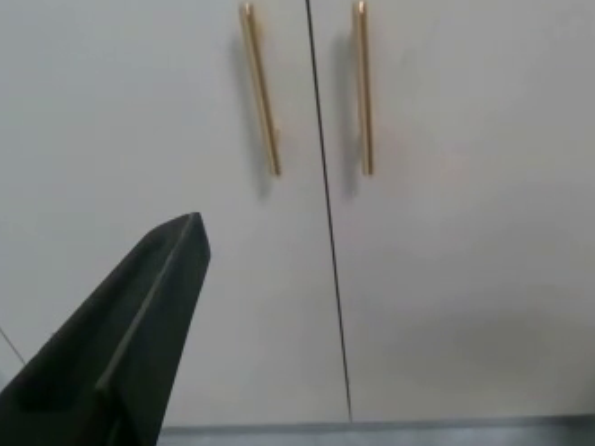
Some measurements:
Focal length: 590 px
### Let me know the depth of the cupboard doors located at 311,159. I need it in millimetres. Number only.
546

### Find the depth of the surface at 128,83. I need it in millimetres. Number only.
509

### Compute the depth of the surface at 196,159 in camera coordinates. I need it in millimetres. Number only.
554

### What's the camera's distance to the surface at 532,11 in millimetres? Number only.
438

